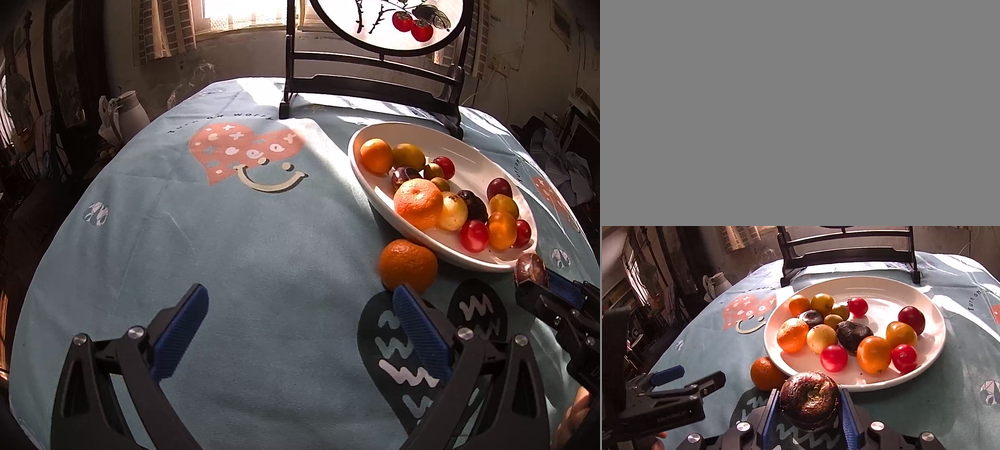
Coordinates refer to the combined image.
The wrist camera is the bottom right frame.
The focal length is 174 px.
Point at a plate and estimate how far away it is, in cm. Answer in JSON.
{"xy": [927, 348], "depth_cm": 17.7}
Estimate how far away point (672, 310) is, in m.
1.420
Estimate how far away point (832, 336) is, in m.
0.200
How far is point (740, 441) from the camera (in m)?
0.066
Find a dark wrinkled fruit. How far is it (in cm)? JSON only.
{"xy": [809, 399], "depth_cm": 11.3}
